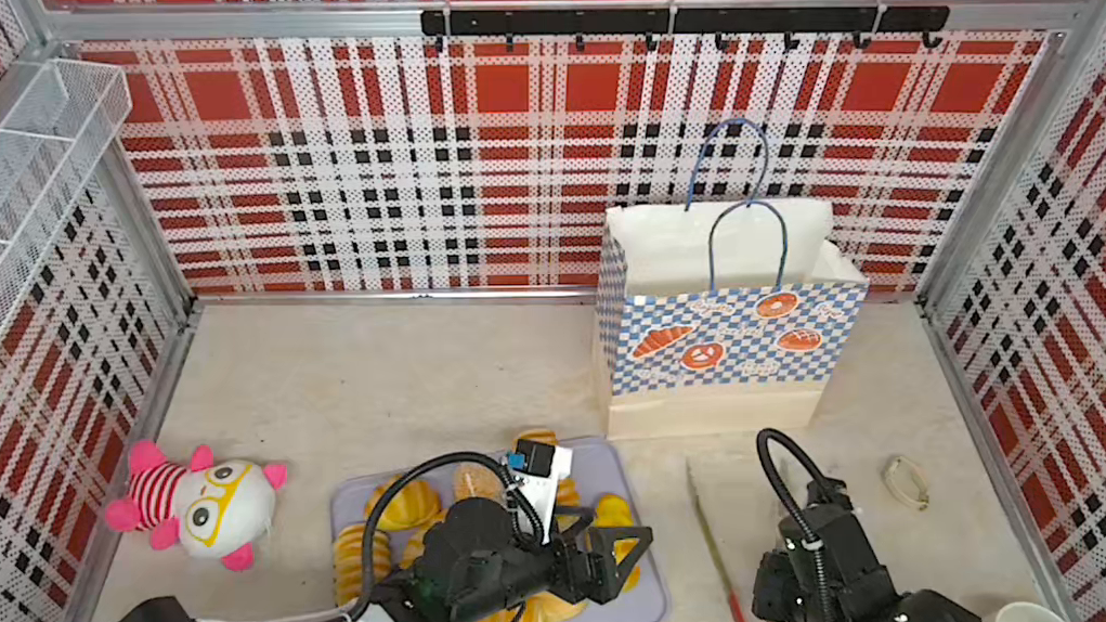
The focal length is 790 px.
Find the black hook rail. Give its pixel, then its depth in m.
(577, 24), 0.899 m
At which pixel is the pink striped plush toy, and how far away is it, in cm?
(206, 505), 91.7 cm
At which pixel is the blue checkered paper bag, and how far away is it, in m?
(724, 307), 0.888 m
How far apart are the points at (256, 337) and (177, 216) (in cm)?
20.8
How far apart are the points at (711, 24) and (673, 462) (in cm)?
52.4
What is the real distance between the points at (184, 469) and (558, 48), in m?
0.69
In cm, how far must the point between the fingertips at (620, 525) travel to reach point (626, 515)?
17.6
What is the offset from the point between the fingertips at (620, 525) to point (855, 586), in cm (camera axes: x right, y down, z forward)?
17.3, 2.1, -15.3
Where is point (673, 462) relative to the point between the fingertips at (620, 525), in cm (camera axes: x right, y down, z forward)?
9.5, -3.9, 22.0
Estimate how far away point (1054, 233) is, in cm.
99.9
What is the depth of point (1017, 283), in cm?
106.9
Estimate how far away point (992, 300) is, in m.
1.13
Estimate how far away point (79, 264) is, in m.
1.02
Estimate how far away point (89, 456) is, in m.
1.03
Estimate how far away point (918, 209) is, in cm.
115.6
